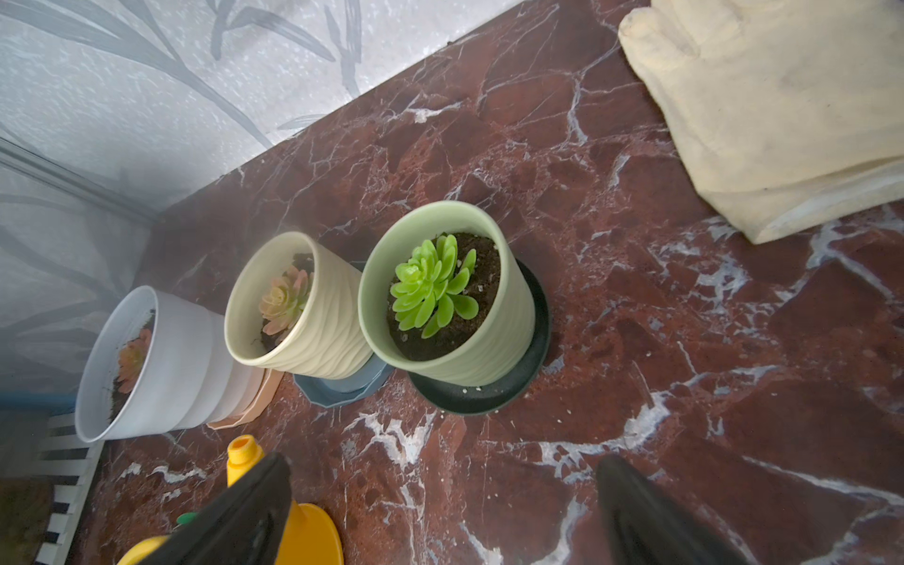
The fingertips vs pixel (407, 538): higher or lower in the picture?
Higher
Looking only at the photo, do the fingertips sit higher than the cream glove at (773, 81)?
No
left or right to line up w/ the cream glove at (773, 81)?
Right
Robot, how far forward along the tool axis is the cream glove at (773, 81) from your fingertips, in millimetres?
201 millimetres
